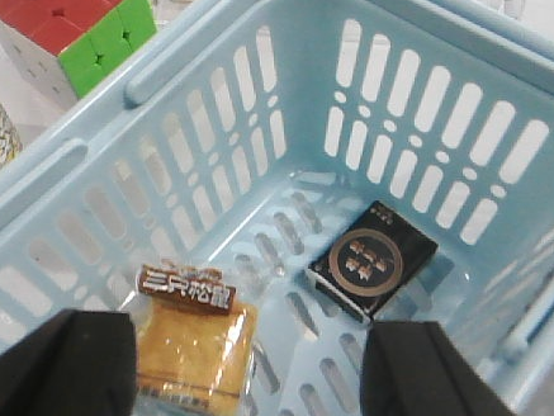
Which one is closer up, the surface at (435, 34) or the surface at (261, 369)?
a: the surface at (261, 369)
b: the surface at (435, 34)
b: the surface at (435, 34)
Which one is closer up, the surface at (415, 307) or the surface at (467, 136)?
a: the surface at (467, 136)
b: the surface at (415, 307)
a: the surface at (467, 136)
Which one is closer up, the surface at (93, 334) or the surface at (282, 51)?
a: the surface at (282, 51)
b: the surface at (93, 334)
b: the surface at (93, 334)
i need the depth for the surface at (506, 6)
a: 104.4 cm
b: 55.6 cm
b: 55.6 cm
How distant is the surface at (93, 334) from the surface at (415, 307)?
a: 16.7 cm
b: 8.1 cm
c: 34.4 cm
c: 34.4 cm
